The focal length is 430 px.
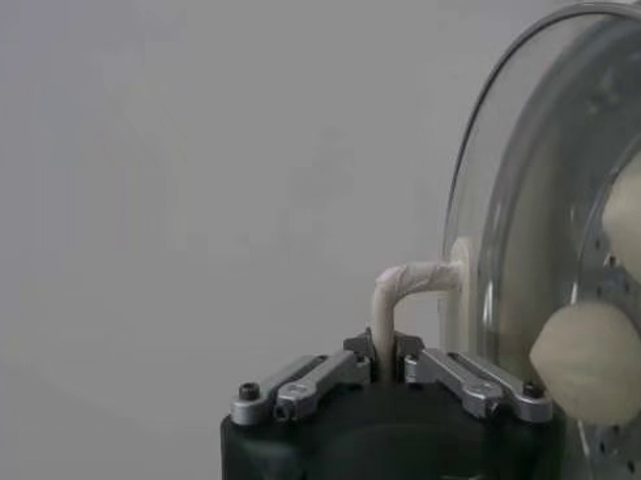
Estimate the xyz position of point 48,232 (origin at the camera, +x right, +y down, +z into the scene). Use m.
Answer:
(-0.325, -0.009, 0.541)

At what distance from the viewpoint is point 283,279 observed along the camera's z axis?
1.806 feet

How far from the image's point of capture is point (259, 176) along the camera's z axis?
1.820ft

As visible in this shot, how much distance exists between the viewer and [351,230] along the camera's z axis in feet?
1.82

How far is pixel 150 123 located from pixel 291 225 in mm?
216

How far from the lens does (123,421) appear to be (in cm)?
53.7

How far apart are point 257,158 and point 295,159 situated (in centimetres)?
4.8

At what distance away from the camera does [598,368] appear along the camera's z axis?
242mm

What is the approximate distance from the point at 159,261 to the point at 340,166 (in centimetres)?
25.5

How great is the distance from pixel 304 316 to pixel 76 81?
0.41 m

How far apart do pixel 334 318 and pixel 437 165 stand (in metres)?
0.24

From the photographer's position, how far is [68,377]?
53.6cm

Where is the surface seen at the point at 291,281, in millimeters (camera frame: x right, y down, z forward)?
(-35, 52, 551)

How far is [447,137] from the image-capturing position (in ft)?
1.86

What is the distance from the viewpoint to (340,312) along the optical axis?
0.55 metres

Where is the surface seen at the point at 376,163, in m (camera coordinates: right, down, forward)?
(0.074, -0.100, 0.560)

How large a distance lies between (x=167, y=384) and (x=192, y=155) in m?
0.28

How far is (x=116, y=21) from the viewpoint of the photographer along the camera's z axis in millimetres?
561
